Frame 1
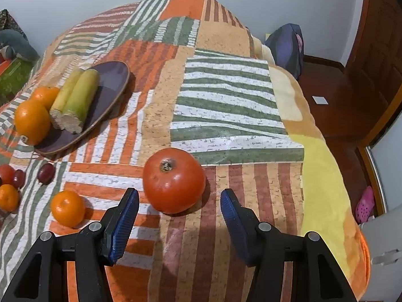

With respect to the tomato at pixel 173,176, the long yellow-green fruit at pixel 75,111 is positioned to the left in the frame.
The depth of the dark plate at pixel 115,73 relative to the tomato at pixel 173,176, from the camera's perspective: farther.
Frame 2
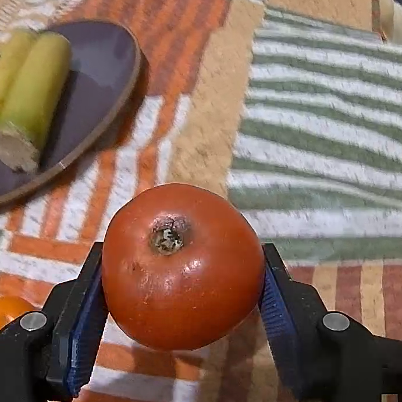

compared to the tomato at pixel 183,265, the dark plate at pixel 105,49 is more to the left in this shot.
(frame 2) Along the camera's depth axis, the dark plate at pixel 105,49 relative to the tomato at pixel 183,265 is farther.
